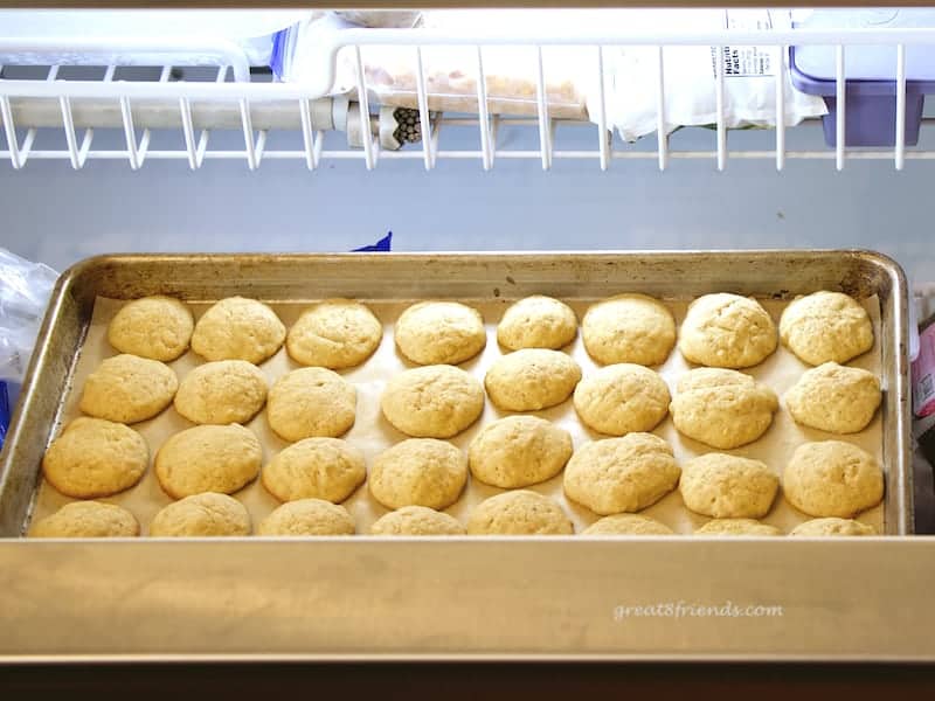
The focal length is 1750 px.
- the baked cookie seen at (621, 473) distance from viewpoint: 87.0 cm.
